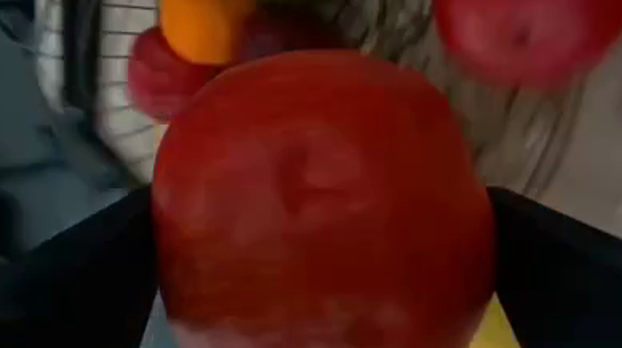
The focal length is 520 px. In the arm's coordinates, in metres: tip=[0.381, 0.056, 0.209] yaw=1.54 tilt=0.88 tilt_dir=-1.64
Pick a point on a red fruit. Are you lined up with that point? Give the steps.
Red fruit: pixel (322, 208)
Where the gripper would land if it went straight down: (332, 213)
Gap right in the picture: about 0.019 m
Gap up in the picture: about 0.016 m
Picture right, in the arm's axes = (cos(yaw), sin(yaw)) = (cos(1.54), sin(1.54)) = (0.031, 1.000)
Picture up, in the arm's axes = (-sin(yaw), cos(yaw)) = (-1.000, 0.031)
Move = gap right * picture right + gap up * picture up = 0.019 * (0.031, 1.000) + 0.016 * (-1.000, 0.031) = (-0.015, 0.019) m
New position = tip + move = (0.381, 0.056) + (-0.015, 0.019) = (0.366, 0.075) m
Length of the move = sqrt((-0.015)^2 + 0.019^2) = 0.024 m
Lined up (within 0.02 m)? 0.024 >= 0.02, so no
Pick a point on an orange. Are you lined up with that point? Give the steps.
Orange: pixel (208, 7)
Where the gripper would land if it went straight down: (332, 213)
Gap right in the picture: about -0.235 m
Gap up in the picture: about 0.017 m
Picture right, in the arm's axes = (cos(yaw), sin(yaw)) = (cos(1.54), sin(1.54)) = (0.031, 1.000)
Picture up, in the arm's axes = (-sin(yaw), cos(yaw)) = (-1.000, 0.031)
Move = gap right * picture right + gap up * picture up = -0.235 * (0.031, 1.000) + 0.017 * (-1.000, 0.031) = (-0.024, -0.234) m
New position = tip + move = (0.381, 0.056) + (-0.024, -0.234) = (0.357, -0.178) m
Length of the move = sqrt((-0.024)^2 + (-0.234)^2) = 0.235 m
Lined up (within 0.02 m)? 0.235 >= 0.02, so no
